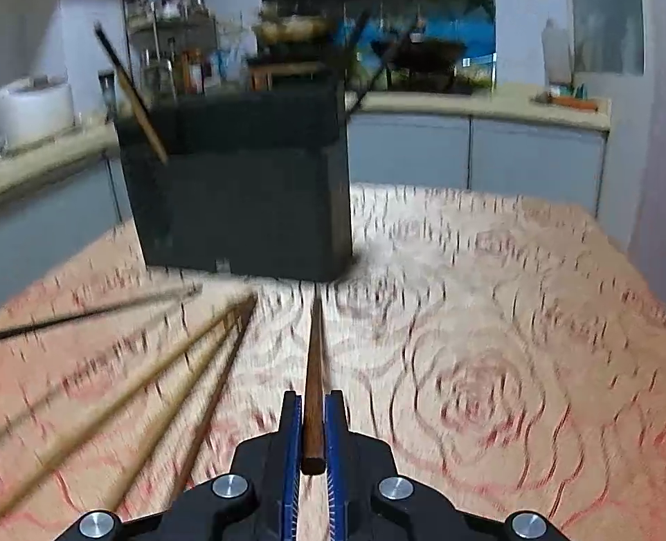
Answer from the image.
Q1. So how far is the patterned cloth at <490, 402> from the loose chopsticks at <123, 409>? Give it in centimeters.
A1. 22.4 cm.

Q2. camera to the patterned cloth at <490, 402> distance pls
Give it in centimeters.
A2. 23.0 cm.

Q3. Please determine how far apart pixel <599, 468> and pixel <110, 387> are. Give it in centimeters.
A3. 30.4 cm.

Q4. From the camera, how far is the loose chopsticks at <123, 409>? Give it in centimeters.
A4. 23.2 cm.

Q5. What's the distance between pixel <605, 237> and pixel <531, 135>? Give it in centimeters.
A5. 66.5 cm.

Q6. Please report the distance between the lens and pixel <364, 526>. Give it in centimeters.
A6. 6.4 cm.

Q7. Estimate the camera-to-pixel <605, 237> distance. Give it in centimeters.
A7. 44.5 cm.

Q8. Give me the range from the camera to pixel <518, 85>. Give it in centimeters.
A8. 141.4 cm.

